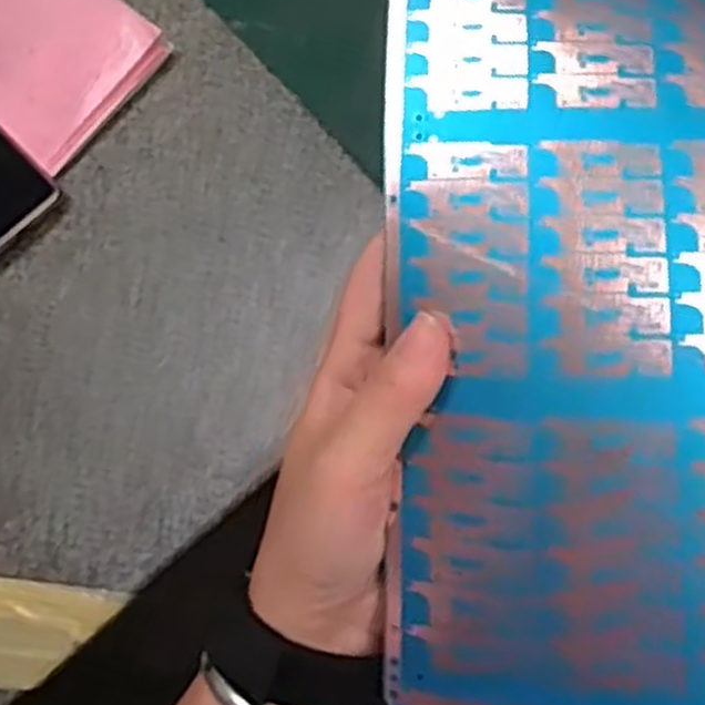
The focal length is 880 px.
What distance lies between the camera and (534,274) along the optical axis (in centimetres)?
28.1

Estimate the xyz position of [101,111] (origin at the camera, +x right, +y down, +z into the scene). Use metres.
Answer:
(-0.183, -0.180, 0.649)

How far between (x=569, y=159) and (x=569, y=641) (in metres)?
0.150

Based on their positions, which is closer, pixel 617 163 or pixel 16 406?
pixel 617 163

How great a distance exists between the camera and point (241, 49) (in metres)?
0.654

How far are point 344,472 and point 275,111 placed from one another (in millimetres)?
413

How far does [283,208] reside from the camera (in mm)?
612

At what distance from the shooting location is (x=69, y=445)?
593 millimetres

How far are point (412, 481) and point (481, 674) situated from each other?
0.061m

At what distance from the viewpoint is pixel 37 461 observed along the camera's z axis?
594 mm

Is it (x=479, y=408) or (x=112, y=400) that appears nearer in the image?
(x=479, y=408)

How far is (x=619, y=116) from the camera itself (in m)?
0.281

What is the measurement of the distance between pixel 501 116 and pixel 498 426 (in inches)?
4.06

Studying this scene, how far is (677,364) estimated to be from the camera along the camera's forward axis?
26.7 cm

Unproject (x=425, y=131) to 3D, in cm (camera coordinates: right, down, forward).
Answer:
(2.5, -7.7, 29.4)

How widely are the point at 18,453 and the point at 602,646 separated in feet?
1.413

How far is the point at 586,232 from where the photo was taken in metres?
0.277

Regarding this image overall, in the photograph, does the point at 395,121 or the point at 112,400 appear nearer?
the point at 395,121

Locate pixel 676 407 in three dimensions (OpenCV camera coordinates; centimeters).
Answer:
(10.0, 1.6, 26.8)

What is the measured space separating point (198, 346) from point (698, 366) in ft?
1.264

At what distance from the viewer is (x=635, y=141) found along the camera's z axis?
27.8 cm
